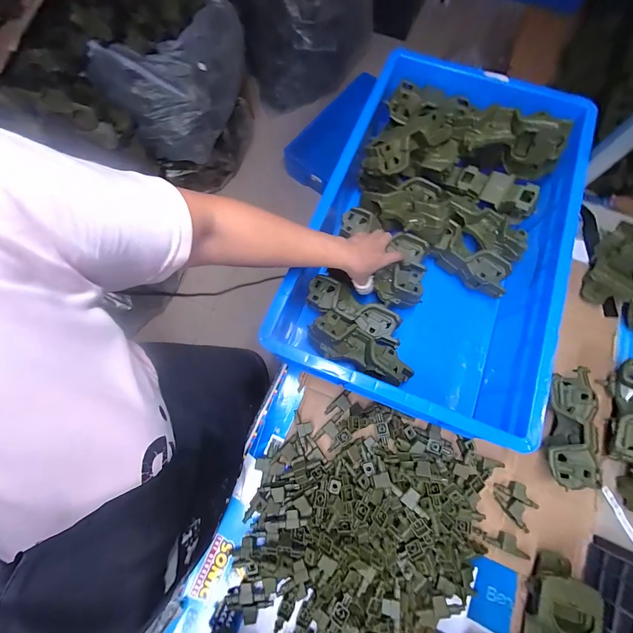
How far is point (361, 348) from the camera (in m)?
0.483
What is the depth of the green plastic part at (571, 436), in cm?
49.3
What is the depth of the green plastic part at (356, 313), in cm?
53.2
